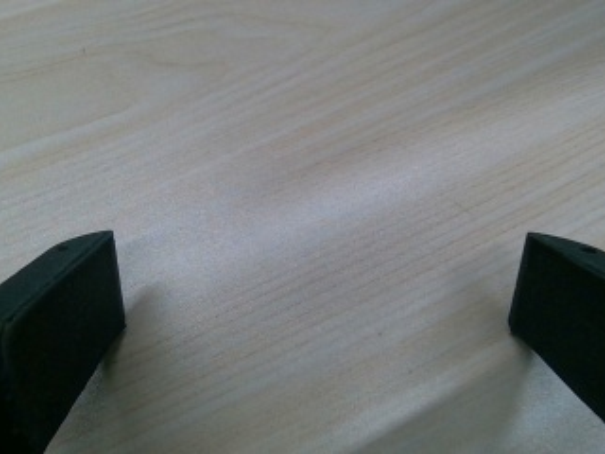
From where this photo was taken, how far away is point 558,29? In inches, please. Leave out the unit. 5.9
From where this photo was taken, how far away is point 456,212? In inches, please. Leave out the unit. 4.6
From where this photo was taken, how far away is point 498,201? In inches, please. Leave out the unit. 4.7
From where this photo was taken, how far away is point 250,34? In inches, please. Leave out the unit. 5.6
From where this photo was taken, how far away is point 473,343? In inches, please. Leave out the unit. 4.0
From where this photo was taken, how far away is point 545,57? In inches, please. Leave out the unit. 5.7
